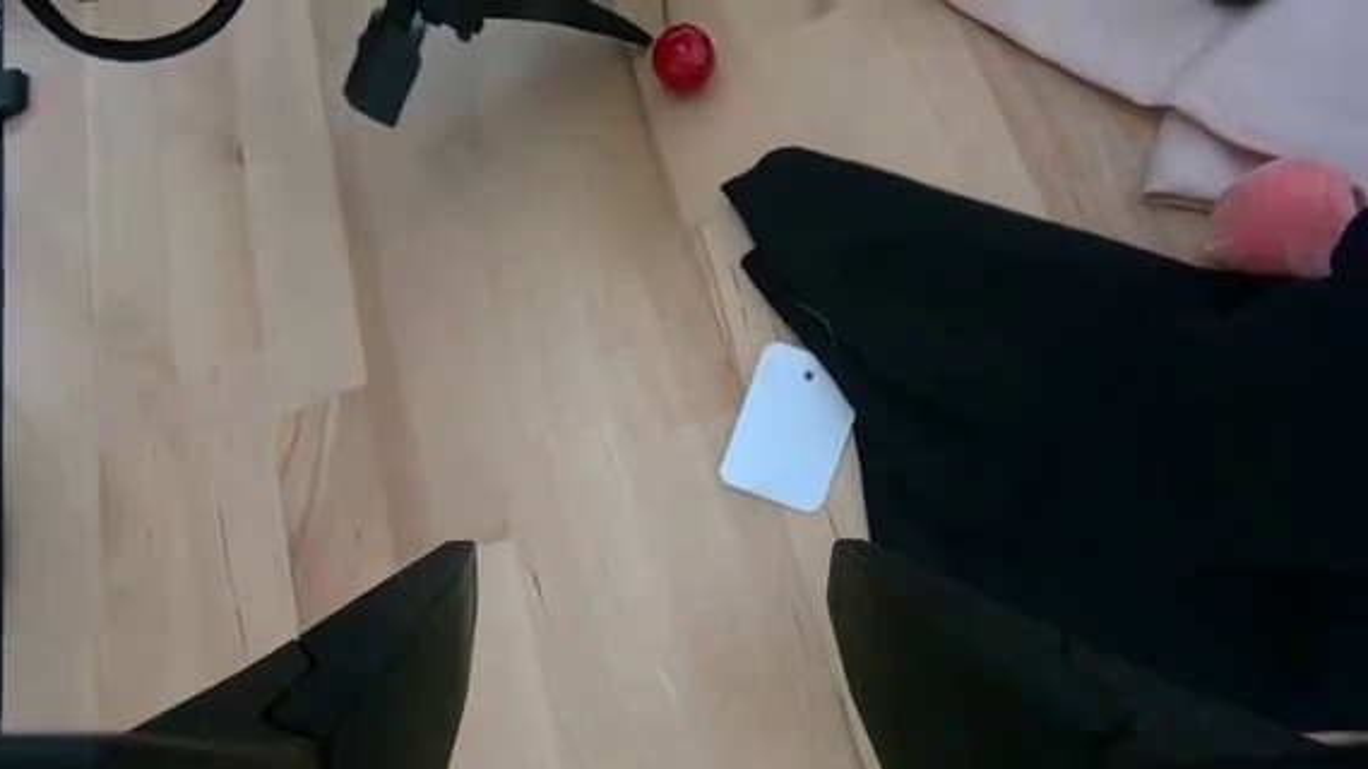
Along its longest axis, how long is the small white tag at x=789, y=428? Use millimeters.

50

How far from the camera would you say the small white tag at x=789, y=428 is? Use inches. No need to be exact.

10

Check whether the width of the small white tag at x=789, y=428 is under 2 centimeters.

no

